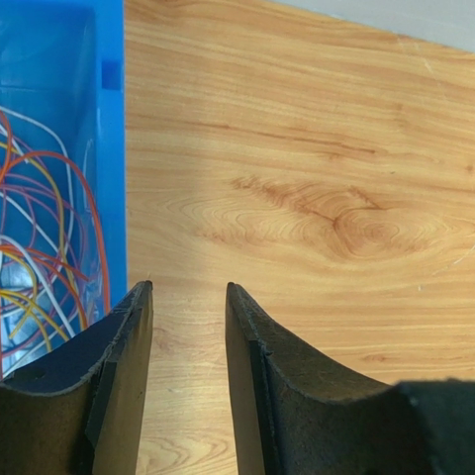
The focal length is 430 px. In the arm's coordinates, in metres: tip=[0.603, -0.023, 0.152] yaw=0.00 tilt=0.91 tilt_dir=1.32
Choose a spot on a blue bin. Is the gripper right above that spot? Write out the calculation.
Blue bin: pixel (109, 119)
Where the gripper would land: (126, 267)
Gap right in the image ≈ -0.025 m
Gap up in the image ≈ 0.064 m
Image right, in the arm's axes = (cos(yaw), sin(yaw)) = (cos(0.00), sin(0.00)) = (1.000, 0.000)
Image up, in the arm's axes = (-sin(yaw), cos(yaw)) = (0.000, 1.000)
Move = gap right * image right + gap up * image up = -0.025 * (1.000, 0.000) + 0.064 * (0.000, 1.000) = (-0.025, 0.064) m
New position = tip + move = (0.603, -0.023) + (-0.025, 0.064) = (0.578, 0.041) m
Length of the move = sqrt((-0.025)^2 + 0.064^2) = 0.069 m
Lined up (within 0.02 m)? 0.069 >= 0.02, so no
